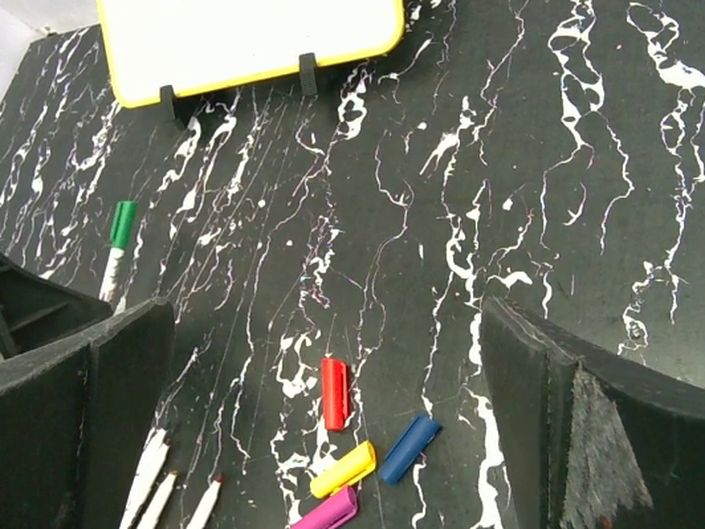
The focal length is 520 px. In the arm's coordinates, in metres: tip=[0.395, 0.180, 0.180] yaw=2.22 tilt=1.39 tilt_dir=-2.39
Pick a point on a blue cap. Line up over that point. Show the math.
Blue cap: at (423, 428)
Spot straight below the gripper: (475, 404)
Offset right in the picture ≈ -0.027 m
Offset up in the picture ≈ -0.011 m
Picture right, in the arm's axes = (cos(yaw), sin(yaw)) = (cos(2.22), sin(2.22)) = (-0.605, 0.797)
Picture up, in the arm's axes = (-sin(yaw), cos(yaw)) = (-0.797, -0.605)
Move = offset right * picture right + offset up * picture up = -0.027 * (-0.605, 0.797) + (-0.011) * (-0.797, -0.605) = (0.025, -0.015) m
New position = tip + move = (0.395, 0.180) + (0.025, -0.015) = (0.420, 0.165) m
Length of the move = sqrt(0.025^2 + (-0.015)^2) = 0.029 m
Lined up before moving (within 0.02 m)? 0.029 >= 0.02, so no
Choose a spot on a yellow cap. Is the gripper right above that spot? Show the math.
Yellow cap: at (355, 466)
Spot straight below the gripper: (475, 404)
Offset right in the picture ≈ -0.068 m
Offset up in the picture ≈ -0.028 m
Picture right, in the arm's axes = (cos(yaw), sin(yaw)) = (cos(2.22), sin(2.22)) = (-0.605, 0.797)
Picture up, in the arm's axes = (-sin(yaw), cos(yaw)) = (-0.797, -0.605)
Move = offset right * picture right + offset up * picture up = -0.068 * (-0.605, 0.797) + (-0.028) * (-0.797, -0.605) = (0.063, -0.037) m
New position = tip + move = (0.395, 0.180) + (0.063, -0.037) = (0.458, 0.143) m
Length of the move = sqrt(0.063^2 + (-0.037)^2) = 0.073 m
Lined up (within 0.02 m)? 0.073 >= 0.02, so no
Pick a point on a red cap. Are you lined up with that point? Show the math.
Red cap: at (334, 370)
Spot straight below the gripper: (475, 404)
Offset right in the picture ≈ -0.079 m
Offset up in the picture ≈ 0.026 m
Picture right, in the arm's axes = (cos(yaw), sin(yaw)) = (cos(2.22), sin(2.22)) = (-0.605, 0.797)
Picture up, in the arm's axes = (-sin(yaw), cos(yaw)) = (-0.797, -0.605)
Move = offset right * picture right + offset up * picture up = -0.079 * (-0.605, 0.797) + 0.026 * (-0.797, -0.605) = (0.027, -0.079) m
New position = tip + move = (0.395, 0.180) + (0.027, -0.079) = (0.422, 0.101) m
Length of the move = sqrt(0.027^2 + (-0.079)^2) = 0.083 m
Lined up (within 0.02 m)? 0.083 >= 0.02, so no
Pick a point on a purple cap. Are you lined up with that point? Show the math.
Purple cap: at (337, 509)
Spot straight below the gripper: (475, 404)
Offset right in the picture ≈ -0.079 m
Offset up in the picture ≈ -0.049 m
Picture right, in the arm's axes = (cos(yaw), sin(yaw)) = (cos(2.22), sin(2.22)) = (-0.605, 0.797)
Picture up, in the arm's axes = (-sin(yaw), cos(yaw)) = (-0.797, -0.605)
Move = offset right * picture right + offset up * picture up = -0.079 * (-0.605, 0.797) + (-0.049) * (-0.797, -0.605) = (0.087, -0.033) m
New position = tip + move = (0.395, 0.180) + (0.087, -0.033) = (0.482, 0.147) m
Length of the move = sqrt(0.087^2 + (-0.033)^2) = 0.093 m
Lined up (within 0.02 m)? 0.093 >= 0.02, so no
